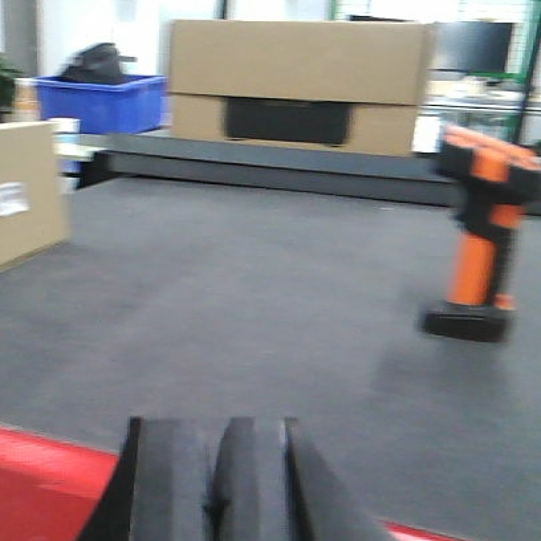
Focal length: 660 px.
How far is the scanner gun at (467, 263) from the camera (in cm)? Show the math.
Actual size ≈ 17.2 cm
Edges: (449, 337), (498, 139)
Size in pixels = √((498 − 449)² + (337 − 139)²) = 204 px
Depth = focal length × actual size / size in pixels = 660 × 17.2 / 204 = 55.6 cm
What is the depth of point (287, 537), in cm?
8.6
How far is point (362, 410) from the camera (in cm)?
46.5
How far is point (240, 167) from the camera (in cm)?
122.1
